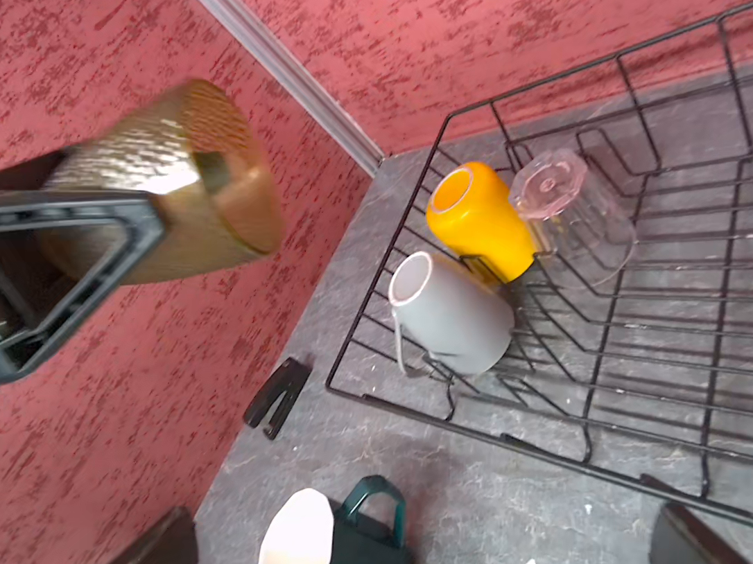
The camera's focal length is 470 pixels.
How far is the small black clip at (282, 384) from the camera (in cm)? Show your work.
True size ≈ 10.2 cm
Edge pixels: (259, 427), (297, 360)
Size in pixels = √((297 - 259)² + (427 - 360)²) = 77 px
Depth = focal length · true size / size in pixels = 470 · 10.2 / 77 = 62.3 cm
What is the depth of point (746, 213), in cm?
38.1
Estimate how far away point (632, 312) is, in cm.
40.2
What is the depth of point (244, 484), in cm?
63.5
